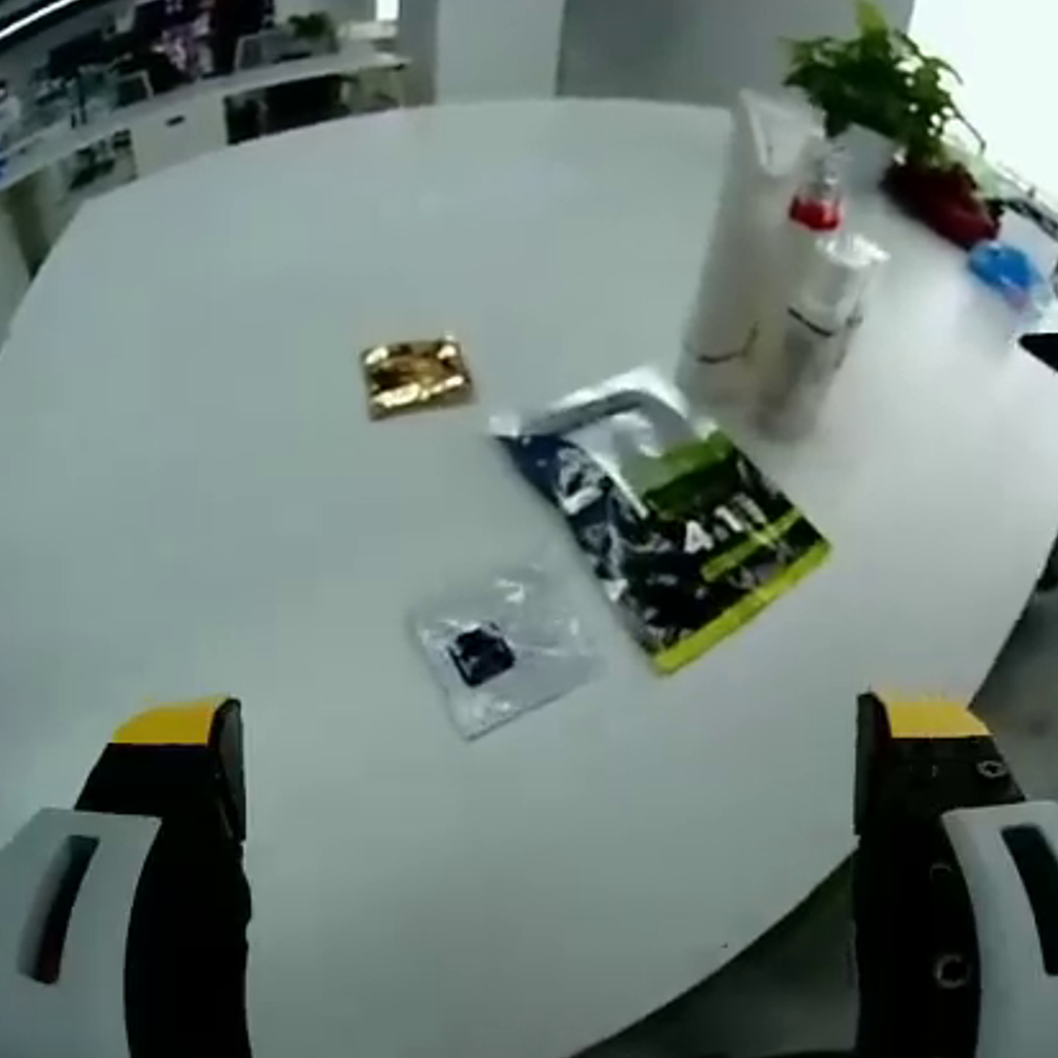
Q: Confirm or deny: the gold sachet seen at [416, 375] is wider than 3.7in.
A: no
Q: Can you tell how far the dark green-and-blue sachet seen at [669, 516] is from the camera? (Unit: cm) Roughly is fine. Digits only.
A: 26
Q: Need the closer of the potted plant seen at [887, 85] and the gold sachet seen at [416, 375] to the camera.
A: gold sachet
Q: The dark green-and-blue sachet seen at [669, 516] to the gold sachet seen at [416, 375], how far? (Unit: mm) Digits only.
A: 171
